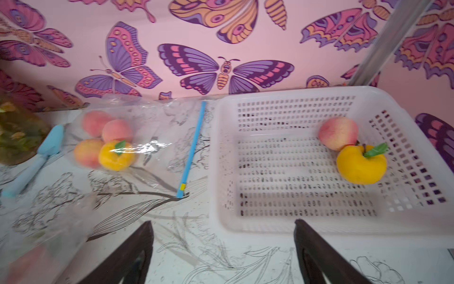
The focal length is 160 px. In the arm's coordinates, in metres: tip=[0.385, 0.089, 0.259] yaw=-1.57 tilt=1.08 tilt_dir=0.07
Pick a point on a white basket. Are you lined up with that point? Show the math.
White basket: at (276, 181)
Where the gripper would land, going straight down: (240, 251)
Gap right in the picture ≈ 0.085 m
Gap up in the picture ≈ 0.119 m
Picture right, in the arm's axes = (cos(yaw), sin(yaw)) = (cos(-1.57), sin(-1.57)) = (0.001, -1.000)
Picture up, in the arm's axes = (-sin(yaw), cos(yaw)) = (1.000, 0.001)
Move = gap right × picture right + gap up × picture up = 0.085 × (0.001, -1.000) + 0.119 × (1.000, 0.001) = (0.119, -0.085) m
Target = tip + move = (0.385, 0.089) + (0.119, -0.085) = (0.504, 0.004) m
Length of the move = √(0.119² + (-0.085)²) = 0.146 m
Lined up (within 0.02 m)? 0.146 ≥ 0.02, so no
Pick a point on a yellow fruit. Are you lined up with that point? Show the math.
Yellow fruit: at (361, 170)
Where the gripper would land, going straight down: (240, 251)
Gap right in the picture ≈ 0.223 m
Gap up in the picture ≈ 0.111 m
Picture right, in the arm's axes = (cos(yaw), sin(yaw)) = (cos(-1.57), sin(-1.57)) = (0.001, -1.000)
Picture up, in the arm's axes = (-sin(yaw), cos(yaw)) = (1.000, 0.001)
Move = gap right × picture right + gap up × picture up = 0.223 × (0.001, -1.000) + 0.111 × (1.000, 0.001) = (0.111, -0.223) m
Target = tip + move = (0.385, 0.089) + (0.111, -0.223) = (0.496, -0.134) m
Length of the move = √(0.111² + (-0.223)²) = 0.249 m
Lined up (within 0.02 m)? 0.249 ≥ 0.02, so no
